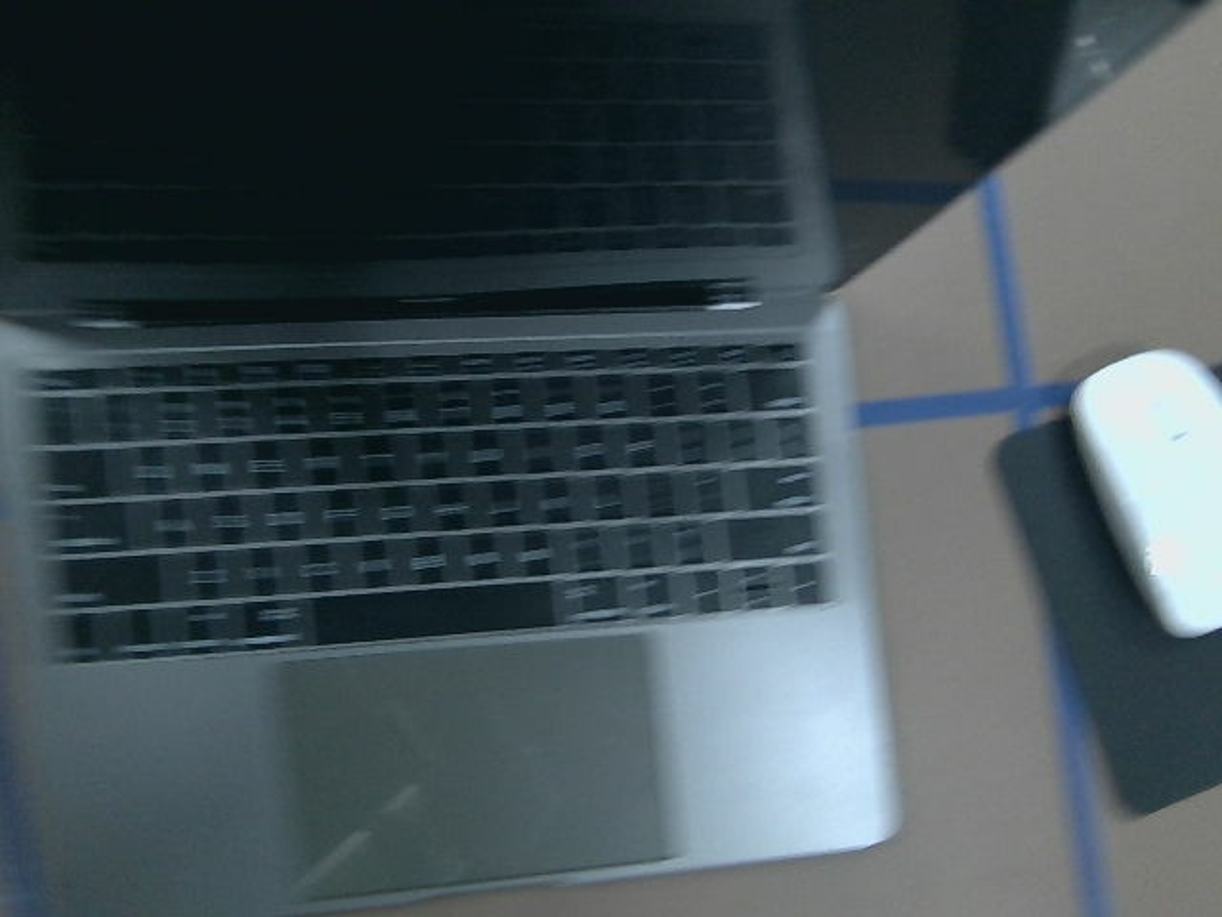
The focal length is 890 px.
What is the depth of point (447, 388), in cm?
34.1
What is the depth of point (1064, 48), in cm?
18.1
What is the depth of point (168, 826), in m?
0.33
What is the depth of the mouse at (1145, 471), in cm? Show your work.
Actual size ≈ 10.1 cm
Endpoints: (1145, 352), (1145, 598)
Size in pixels = 598 - 352 = 246 px
Distance = focal length · actual size / size in pixels = 890 · 10.1 / 246 = 36.5 cm
